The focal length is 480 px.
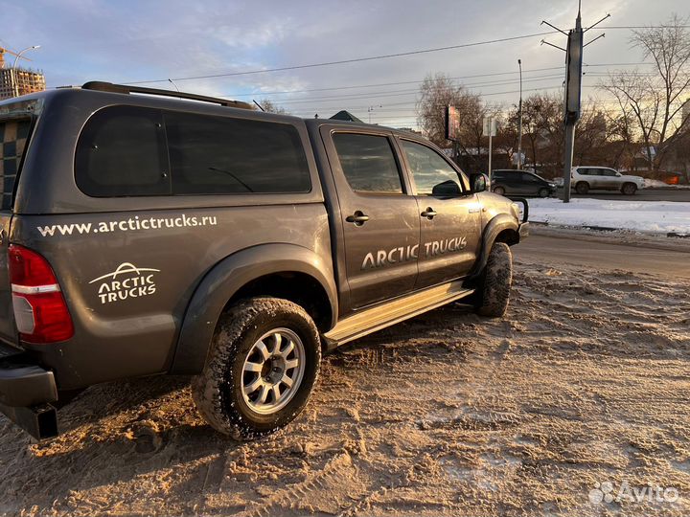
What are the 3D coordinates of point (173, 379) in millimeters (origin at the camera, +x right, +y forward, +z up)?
(-1294, 3596, -917)

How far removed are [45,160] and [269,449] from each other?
1858mm

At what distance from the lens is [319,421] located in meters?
2.99

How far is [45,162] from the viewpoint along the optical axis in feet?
6.82

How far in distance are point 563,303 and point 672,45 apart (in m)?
39.5

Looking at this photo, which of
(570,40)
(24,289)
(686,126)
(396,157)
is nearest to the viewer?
(24,289)

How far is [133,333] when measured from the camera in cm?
227

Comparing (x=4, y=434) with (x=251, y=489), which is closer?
(x=251, y=489)

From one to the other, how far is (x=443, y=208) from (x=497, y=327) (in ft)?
4.61

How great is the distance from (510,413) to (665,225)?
11.7m

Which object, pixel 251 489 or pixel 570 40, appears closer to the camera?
pixel 251 489

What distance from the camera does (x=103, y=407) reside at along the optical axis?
3.17 m

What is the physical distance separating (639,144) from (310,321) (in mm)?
51828

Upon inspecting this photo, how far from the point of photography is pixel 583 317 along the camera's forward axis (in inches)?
193

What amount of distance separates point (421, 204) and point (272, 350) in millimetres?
1823

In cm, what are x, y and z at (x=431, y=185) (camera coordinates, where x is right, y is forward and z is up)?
(77, 422, 65)

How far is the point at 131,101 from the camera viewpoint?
7.86ft

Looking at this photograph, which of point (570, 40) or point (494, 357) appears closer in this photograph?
point (494, 357)

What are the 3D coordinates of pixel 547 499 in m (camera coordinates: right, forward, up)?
(0.96, 2.26, -1.14)

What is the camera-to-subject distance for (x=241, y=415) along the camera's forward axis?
263 cm

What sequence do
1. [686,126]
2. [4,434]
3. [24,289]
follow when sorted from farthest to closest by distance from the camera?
[686,126], [4,434], [24,289]

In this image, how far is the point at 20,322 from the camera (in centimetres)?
208

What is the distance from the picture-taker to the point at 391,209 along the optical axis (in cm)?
360
